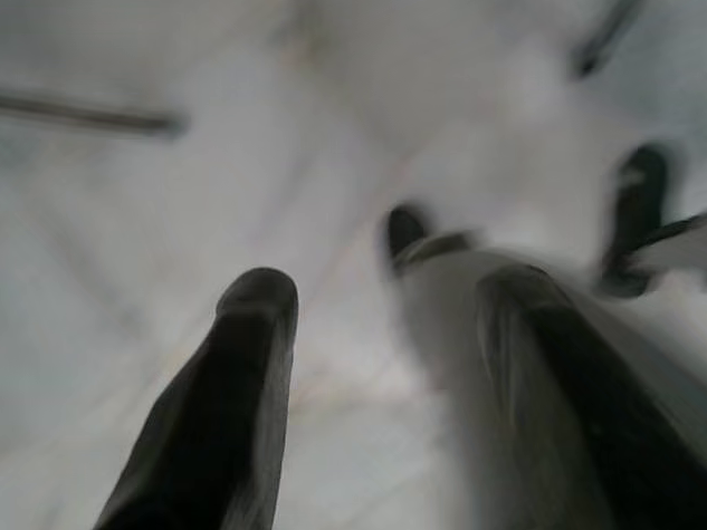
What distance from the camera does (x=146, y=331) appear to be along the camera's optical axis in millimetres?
664

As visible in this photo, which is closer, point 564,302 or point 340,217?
point 564,302

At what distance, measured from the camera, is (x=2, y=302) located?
0.696 meters

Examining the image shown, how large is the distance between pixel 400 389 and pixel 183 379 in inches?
24.42

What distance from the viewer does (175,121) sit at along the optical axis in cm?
58.4

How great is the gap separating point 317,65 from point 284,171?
13.7 centimetres

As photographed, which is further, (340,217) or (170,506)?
(340,217)

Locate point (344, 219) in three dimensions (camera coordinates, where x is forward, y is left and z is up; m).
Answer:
(0.602, 0.011, 0.061)

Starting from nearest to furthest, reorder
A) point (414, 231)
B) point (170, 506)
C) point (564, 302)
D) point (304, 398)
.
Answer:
point (170, 506)
point (564, 302)
point (414, 231)
point (304, 398)

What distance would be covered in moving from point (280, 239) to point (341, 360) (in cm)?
19.4

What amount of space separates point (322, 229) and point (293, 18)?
0.261 m

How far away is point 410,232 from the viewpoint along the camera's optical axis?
0.589 meters

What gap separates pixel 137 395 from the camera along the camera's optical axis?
2.297ft

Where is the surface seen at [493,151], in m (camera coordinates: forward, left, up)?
(0.570, -0.177, 0.144)

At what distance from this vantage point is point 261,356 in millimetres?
68

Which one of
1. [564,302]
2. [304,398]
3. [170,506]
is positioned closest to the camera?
[170,506]

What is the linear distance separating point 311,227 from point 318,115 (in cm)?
14.4

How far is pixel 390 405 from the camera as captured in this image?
0.664 metres

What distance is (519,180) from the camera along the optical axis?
0.577 metres

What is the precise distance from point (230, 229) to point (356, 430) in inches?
13.68

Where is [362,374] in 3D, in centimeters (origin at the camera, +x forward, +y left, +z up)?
(65.5, -1.4, -15.8)

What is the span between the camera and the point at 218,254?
24.58 inches

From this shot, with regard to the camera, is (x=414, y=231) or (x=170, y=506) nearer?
(x=170, y=506)
